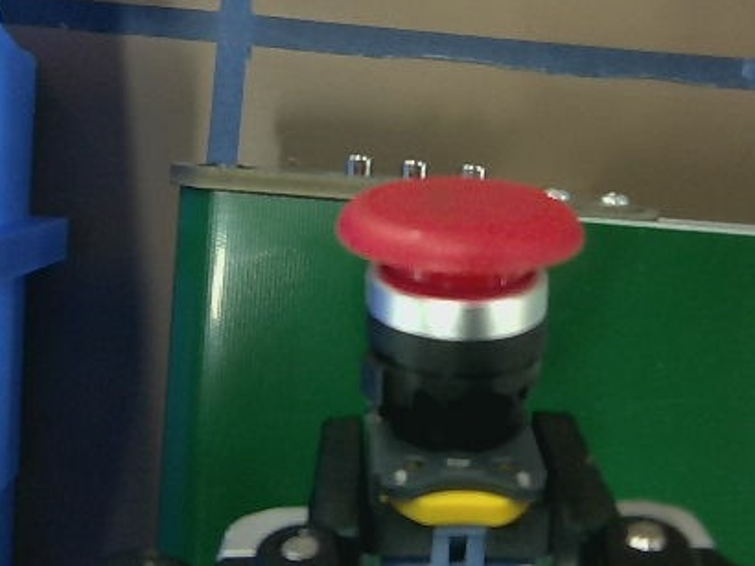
Measured in the wrist cam image, the red button at <444, 235>'s vertical distance from the end effector's aim line is 4.9 cm up.
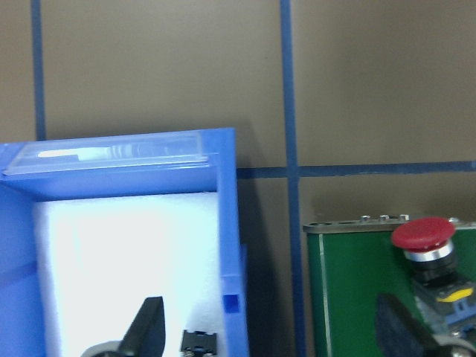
Measured in the wrist cam image, the red button at <424, 234>'s vertical distance from the end effector's aim line is 1.4 cm up.
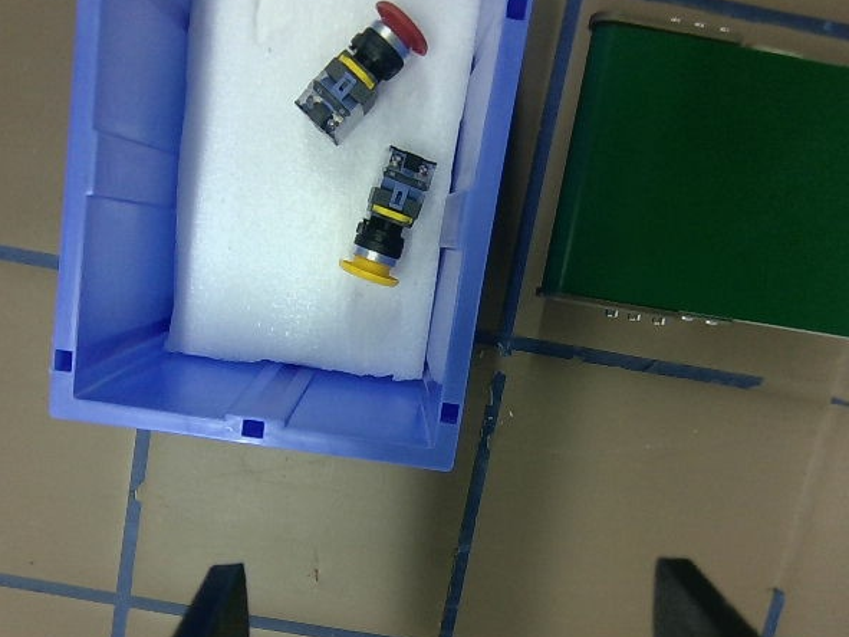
Measured in the wrist cam image, the white foam at <272, 197>'s vertical distance from the end effector's aim line is 11.5 cm up.
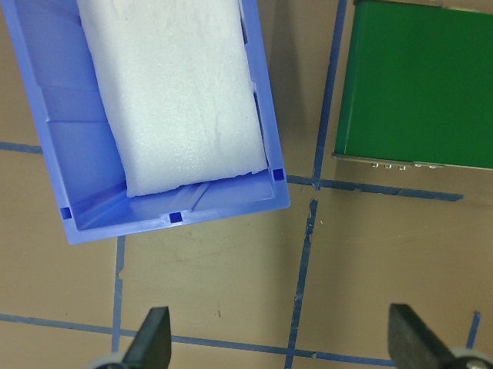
Measured in the wrist cam image, the white foam at <170, 59>'s vertical distance from the end effector's aim line is 16.9 cm up.
